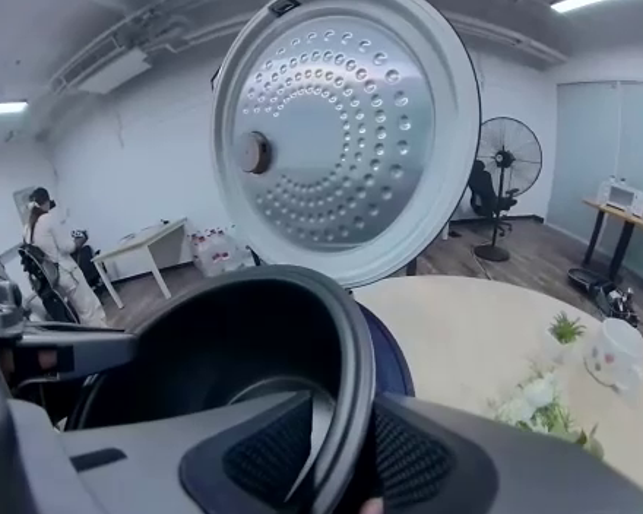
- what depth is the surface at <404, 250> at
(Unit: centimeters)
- Around 14.9 centimeters.
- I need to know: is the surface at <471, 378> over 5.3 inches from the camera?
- Yes.
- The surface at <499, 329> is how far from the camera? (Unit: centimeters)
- Around 35.0 centimeters.
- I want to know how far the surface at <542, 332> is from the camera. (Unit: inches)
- Around 12.1 inches.
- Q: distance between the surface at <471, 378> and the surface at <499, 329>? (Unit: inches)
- Around 6.0 inches.
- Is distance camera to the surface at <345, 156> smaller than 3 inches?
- No.
